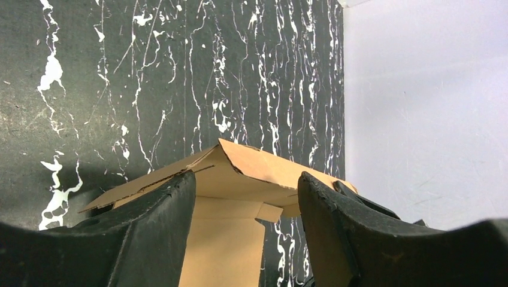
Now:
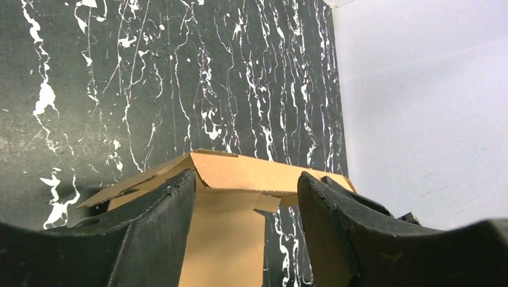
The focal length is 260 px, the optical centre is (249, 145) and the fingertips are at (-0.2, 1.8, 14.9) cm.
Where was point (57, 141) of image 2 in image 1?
[61, 122]
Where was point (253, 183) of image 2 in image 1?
[276, 178]
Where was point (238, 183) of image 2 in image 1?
[264, 175]
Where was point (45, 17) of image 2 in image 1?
out of view
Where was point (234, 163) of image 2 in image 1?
[258, 156]
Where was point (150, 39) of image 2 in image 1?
[166, 19]
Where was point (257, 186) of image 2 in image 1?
[280, 182]
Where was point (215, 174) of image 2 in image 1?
[245, 164]
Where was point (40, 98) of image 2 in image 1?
[46, 73]
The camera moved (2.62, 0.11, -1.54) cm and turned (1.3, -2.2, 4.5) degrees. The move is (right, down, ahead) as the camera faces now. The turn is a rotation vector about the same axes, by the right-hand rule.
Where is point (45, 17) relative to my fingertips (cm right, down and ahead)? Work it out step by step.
Same point in image 1: out of view, so can't triangulate
Depth ~ 21.8 cm
Right of the camera ~ -17.4 cm
Down from the camera ~ -11.0 cm
From the fingertips = (right, down, depth) - fingertips = (-17.4, -11.0, 21.8) - (-0.2, 1.8, 14.9) = (-17.2, -12.8, 6.9) cm
Would the fingertips close on that exact spot? no
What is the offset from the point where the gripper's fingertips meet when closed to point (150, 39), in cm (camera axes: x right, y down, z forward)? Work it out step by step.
Same point in image 1: (166, 19)
Lens distortion: small
With the camera's turn undone = (166, 19) rotated by (-1.3, 2.2, -4.5) degrees = (169, 34)
Shift in x = 169 - 150 = 19 px
Pixels from centre = 169 - 249 = -80 px
Depth = (focal length * move right - pixels from centre * move ahead) / shift = (260 * 2.62 - (-80) * (-1.54)) / 19 = (681.2 - 123.2) / 19 = 558 / 19 = 29.4 cm
Right of the camera ~ -11.3 cm
Down from the camera ~ -12.2 cm
From the fingertips = (right, down, depth) - fingertips = (-11.3, -12.2, 29.4) - (-0.2, 1.8, 14.9) = (-11.1, -14.0, 14.5) cm
Would the fingertips close on that exact spot? no
